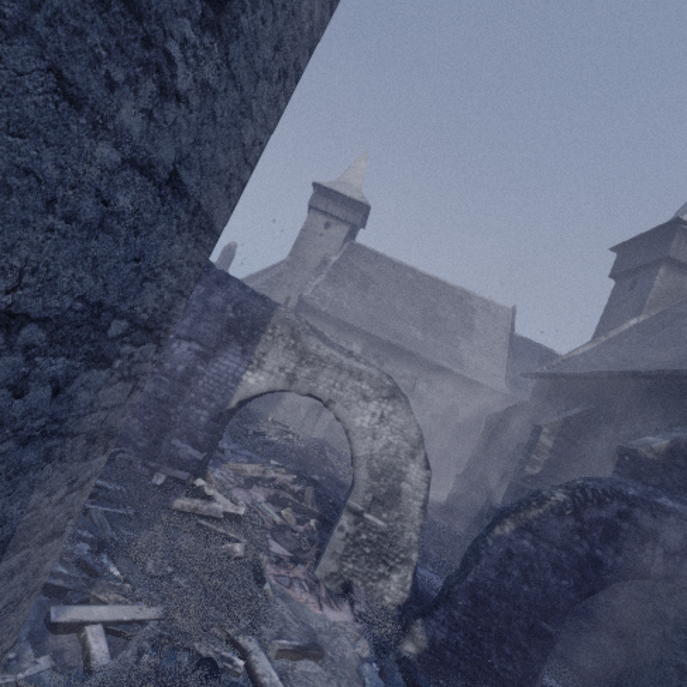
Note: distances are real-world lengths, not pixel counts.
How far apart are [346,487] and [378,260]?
2022 centimetres

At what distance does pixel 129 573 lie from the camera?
5.66 meters

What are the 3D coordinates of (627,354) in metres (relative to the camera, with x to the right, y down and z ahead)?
(9.14, 0.29, 15.57)

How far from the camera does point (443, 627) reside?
736 cm

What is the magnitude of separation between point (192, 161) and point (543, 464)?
14.6m

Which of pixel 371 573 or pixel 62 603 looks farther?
pixel 371 573

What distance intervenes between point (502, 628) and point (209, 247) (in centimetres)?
711

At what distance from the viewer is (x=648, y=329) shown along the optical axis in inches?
685

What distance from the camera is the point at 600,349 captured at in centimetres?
1826

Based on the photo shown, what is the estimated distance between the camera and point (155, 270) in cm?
297

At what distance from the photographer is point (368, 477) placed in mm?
8653

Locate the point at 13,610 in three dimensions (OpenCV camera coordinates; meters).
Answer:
(-2.44, 1.96, 3.30)

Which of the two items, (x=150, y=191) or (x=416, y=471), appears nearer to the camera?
(x=150, y=191)

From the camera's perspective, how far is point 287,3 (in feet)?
9.85

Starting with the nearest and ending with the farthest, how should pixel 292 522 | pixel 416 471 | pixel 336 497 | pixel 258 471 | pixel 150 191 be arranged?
pixel 150 191, pixel 416 471, pixel 292 522, pixel 258 471, pixel 336 497

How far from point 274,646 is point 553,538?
14.4ft

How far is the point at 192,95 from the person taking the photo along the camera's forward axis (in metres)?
2.42

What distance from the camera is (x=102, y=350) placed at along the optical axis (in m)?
2.78

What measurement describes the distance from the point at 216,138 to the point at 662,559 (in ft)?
27.3

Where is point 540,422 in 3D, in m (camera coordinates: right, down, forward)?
(6.17, 2.42, 15.07)

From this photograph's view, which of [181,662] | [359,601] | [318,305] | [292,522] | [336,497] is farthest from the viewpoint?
[318,305]

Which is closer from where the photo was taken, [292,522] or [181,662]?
[181,662]

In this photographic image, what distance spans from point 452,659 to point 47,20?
8672 mm
